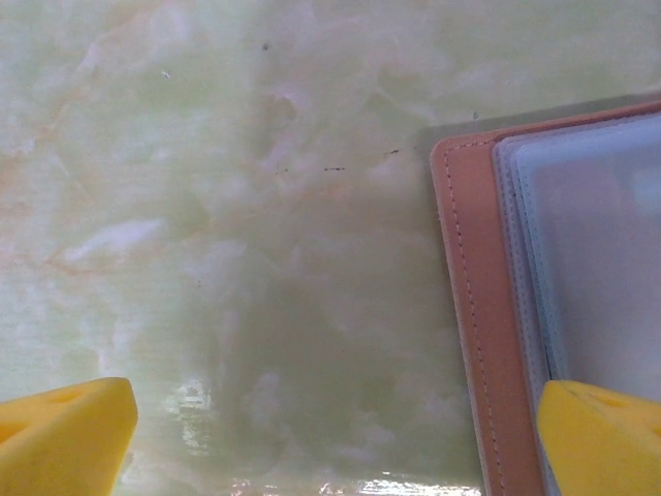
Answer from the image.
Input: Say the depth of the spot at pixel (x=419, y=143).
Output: 0.111 m
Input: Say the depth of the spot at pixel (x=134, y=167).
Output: 0.117 m
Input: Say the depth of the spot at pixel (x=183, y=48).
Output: 0.116 m
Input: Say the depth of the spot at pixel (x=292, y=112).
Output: 0.114 m
